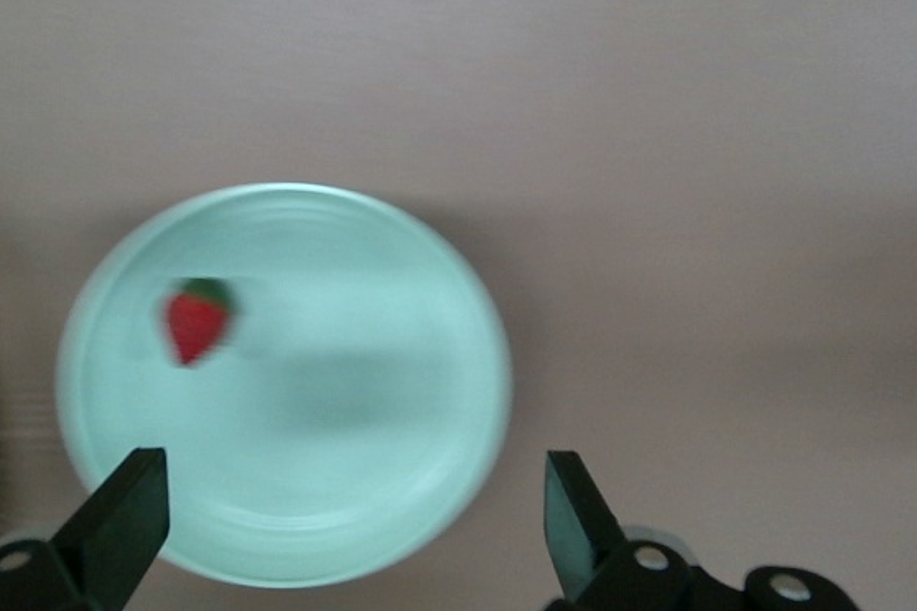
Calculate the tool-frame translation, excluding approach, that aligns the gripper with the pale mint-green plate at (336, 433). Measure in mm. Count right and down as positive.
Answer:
[-21, 57]
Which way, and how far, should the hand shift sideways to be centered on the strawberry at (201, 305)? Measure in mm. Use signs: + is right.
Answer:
-75
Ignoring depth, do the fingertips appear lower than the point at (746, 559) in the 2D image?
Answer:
no
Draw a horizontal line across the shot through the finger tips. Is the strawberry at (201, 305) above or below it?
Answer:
above
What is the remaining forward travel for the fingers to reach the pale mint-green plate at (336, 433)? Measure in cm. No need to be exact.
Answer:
15
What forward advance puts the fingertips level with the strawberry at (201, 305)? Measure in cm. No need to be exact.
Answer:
11
